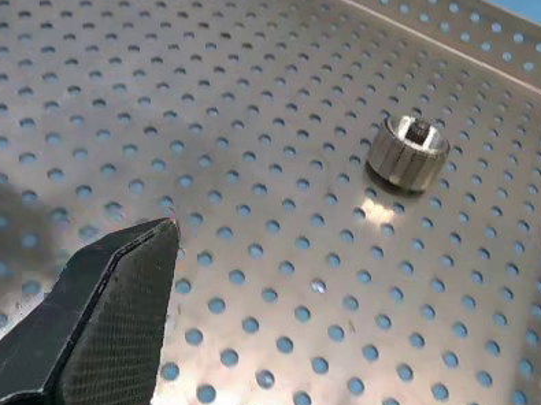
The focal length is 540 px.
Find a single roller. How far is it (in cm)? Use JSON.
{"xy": [406, 152], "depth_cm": 24.8}
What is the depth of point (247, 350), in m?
0.20
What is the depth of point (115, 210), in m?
0.22
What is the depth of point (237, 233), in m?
0.23
